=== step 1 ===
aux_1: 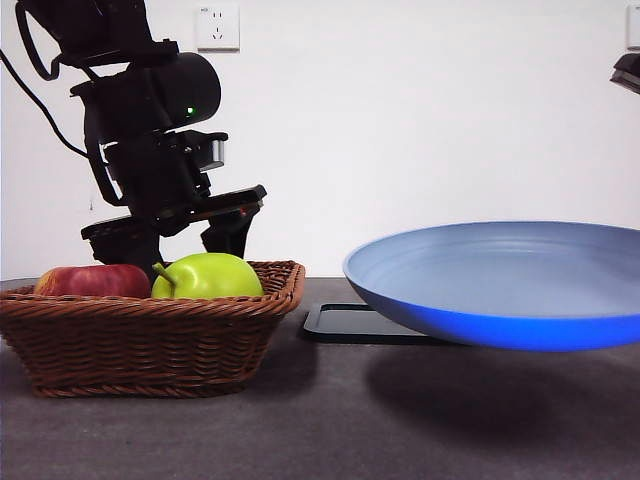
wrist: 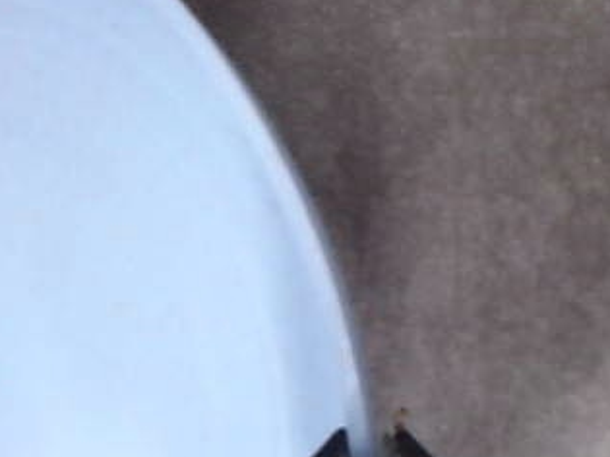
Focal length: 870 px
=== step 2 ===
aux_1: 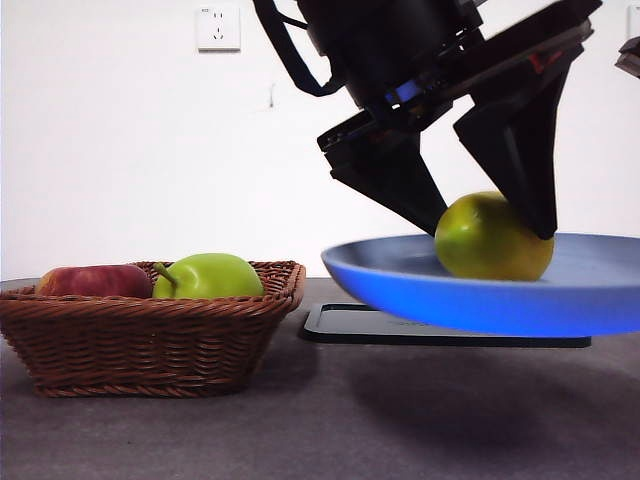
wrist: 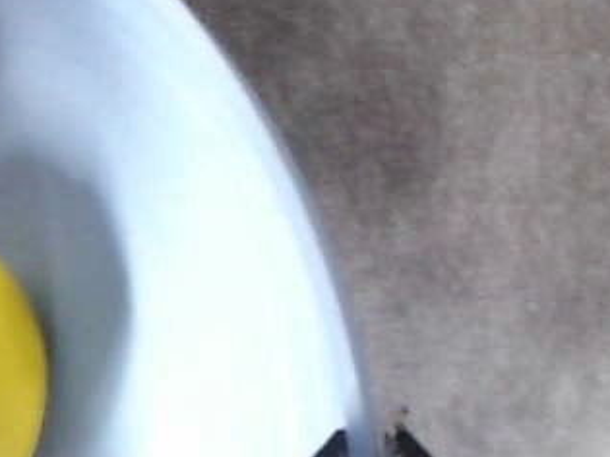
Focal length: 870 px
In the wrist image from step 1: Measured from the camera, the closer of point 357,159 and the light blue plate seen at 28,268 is the light blue plate seen at 28,268.
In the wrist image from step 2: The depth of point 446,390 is 212mm.
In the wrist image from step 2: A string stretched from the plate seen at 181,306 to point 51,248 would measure 35mm.
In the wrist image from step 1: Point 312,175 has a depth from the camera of 232mm.
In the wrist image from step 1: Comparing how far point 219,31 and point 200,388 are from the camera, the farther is point 219,31.
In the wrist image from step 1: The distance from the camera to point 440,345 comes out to 213mm.
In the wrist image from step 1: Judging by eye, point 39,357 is 190mm from the camera.
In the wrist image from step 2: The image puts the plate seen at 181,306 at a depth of 167mm.
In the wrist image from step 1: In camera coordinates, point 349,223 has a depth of 226mm.
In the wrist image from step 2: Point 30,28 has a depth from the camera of 174mm.
